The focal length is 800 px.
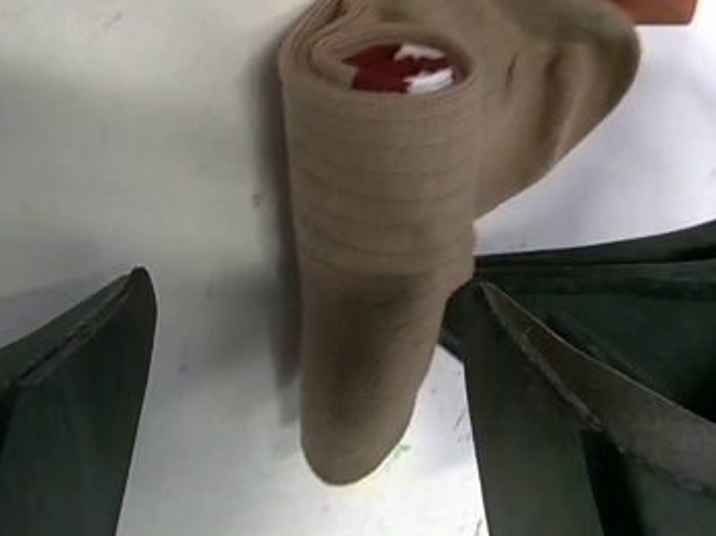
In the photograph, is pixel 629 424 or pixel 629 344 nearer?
pixel 629 424

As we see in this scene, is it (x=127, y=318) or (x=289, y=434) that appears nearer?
(x=127, y=318)

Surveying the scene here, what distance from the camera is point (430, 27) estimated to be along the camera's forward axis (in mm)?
197

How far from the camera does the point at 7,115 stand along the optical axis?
0.438ft

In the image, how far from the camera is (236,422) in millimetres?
192

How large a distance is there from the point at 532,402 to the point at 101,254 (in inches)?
3.57

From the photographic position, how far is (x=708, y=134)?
386 mm

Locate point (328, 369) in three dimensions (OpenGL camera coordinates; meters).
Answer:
(-0.007, -0.022, -0.181)

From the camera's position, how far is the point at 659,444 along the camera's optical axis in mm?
78

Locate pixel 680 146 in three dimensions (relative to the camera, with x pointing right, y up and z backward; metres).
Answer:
(0.146, 0.055, -0.362)

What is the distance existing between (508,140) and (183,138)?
0.108m

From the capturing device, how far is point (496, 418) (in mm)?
122

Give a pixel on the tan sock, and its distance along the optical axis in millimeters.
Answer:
(383, 238), 167 millimeters

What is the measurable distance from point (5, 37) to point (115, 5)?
22mm

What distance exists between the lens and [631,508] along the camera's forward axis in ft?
0.225

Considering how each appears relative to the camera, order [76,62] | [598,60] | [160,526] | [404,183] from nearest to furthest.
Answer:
[76,62] → [404,183] → [160,526] → [598,60]

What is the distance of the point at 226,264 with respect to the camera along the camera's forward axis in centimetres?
17.8

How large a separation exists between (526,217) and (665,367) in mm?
90
